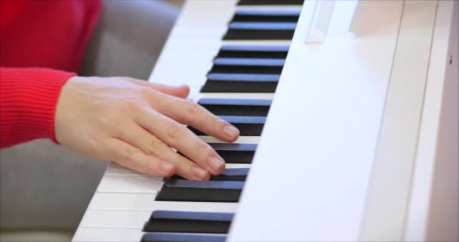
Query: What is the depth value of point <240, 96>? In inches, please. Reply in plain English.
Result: The z-distance from the camera to point <240, 96> is 44.4 inches.
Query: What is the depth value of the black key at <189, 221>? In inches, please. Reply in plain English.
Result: The z-distance from the camera to the black key at <189, 221> is 39.0 inches.
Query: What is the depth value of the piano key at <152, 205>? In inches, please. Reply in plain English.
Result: The z-distance from the camera to the piano key at <152, 205> is 40.2 inches.
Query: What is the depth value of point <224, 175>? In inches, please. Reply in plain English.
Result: The z-distance from the camera to point <224, 175> is 40.5 inches.
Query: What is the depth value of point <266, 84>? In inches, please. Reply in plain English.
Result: The z-distance from the camera to point <266, 84> is 44.8 inches.
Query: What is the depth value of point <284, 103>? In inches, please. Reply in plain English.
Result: The z-distance from the camera to point <284, 103> is 37.2 inches.
